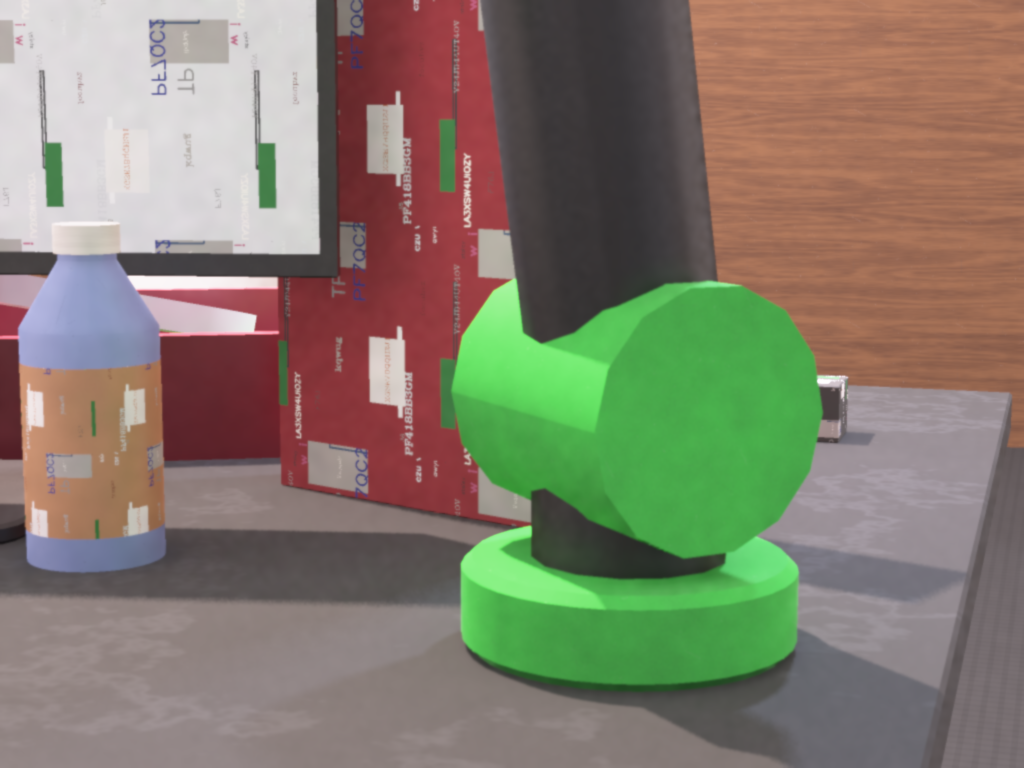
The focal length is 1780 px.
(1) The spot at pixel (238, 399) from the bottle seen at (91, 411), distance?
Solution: Around 27.2 cm.
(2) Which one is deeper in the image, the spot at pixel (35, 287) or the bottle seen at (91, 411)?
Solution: The spot at pixel (35, 287).
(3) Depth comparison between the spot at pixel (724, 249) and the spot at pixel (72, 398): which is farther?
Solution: The spot at pixel (724, 249).
